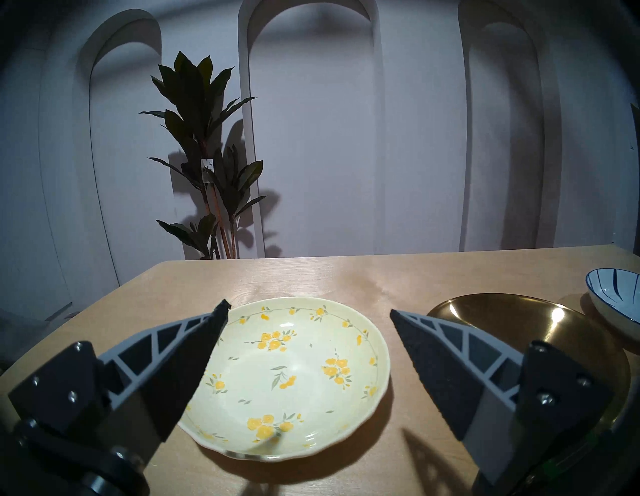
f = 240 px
Q: Quick one: depth of the pale-yellow floral plate at <286, 374> in mm? Number only.
A: 208
Q: Quick one: depth of the gold metal plate at <502, 318> in mm? Number only.
A: 254
Q: Quick one: depth of the spot at <383, 28> in mm? Number only.
A: 1157
Q: Quick one: depth of the spot at <514, 48> in mm? Number only.
A: 1273
Q: Quick one: depth of the spot at <438, 26> in mm? Number only.
A: 1132
Q: Quick one: depth of the spot at <423, 312> in mm? Number only.
A: 298
